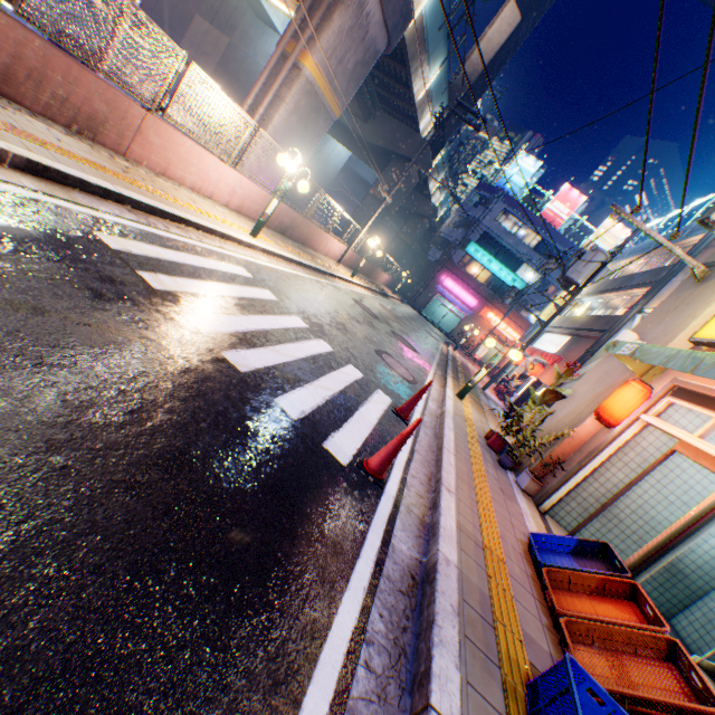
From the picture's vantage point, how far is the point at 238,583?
2023 mm

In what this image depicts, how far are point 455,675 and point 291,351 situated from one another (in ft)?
13.5

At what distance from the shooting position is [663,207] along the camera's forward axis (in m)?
75.7

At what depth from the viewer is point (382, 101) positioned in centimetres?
2286

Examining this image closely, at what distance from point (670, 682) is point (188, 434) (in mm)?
4444

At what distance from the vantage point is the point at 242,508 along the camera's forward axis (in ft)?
8.08

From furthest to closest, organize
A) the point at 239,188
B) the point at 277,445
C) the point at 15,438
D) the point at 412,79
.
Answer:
the point at 412,79 → the point at 239,188 → the point at 277,445 → the point at 15,438

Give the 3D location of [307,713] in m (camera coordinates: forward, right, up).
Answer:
(1.74, -0.24, -1.73)

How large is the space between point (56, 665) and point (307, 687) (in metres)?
1.14

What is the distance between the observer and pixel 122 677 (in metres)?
1.41

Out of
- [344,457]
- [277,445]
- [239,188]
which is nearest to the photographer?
[277,445]

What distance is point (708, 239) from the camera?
14.2 metres

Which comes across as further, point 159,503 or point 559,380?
point 559,380

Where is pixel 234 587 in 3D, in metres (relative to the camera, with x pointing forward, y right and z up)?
(1.99, -0.69, -1.28)

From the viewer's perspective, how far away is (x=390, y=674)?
7.16 ft

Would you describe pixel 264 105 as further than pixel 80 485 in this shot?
Yes

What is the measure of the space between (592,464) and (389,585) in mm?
5334

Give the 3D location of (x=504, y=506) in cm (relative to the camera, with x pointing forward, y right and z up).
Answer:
(552, 227, -230)

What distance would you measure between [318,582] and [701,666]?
22.4ft

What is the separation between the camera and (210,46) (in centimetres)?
2219

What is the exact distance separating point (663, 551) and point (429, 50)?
2142cm

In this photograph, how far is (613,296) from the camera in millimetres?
20234

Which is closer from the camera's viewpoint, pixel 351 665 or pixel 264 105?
pixel 351 665
